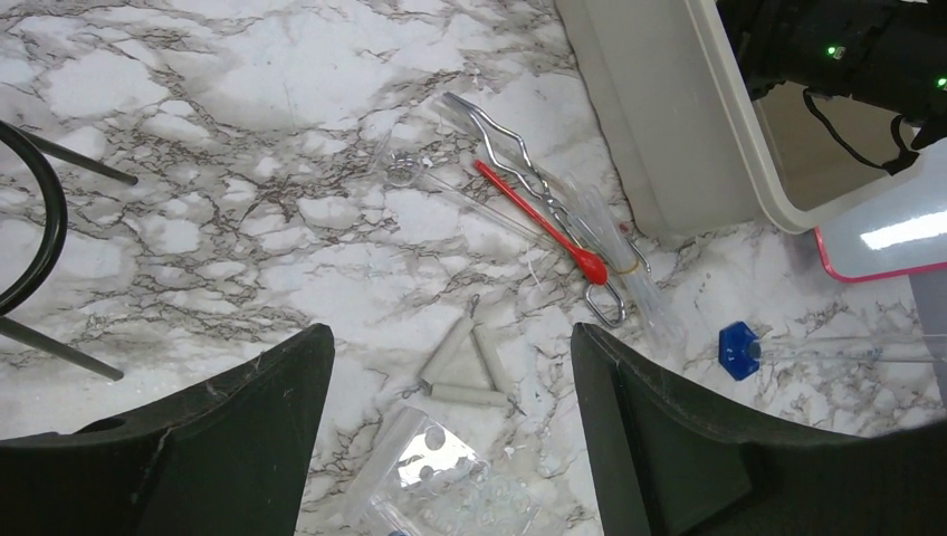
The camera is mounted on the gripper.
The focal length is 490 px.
[request] Would cropping away the left half of the photo leave the blue cap near (738, 352) in it?
[reply] yes
[request] The blue cap near (738, 352) would end up on which side, left or right, if the picture were turned through 360°?
[reply] right
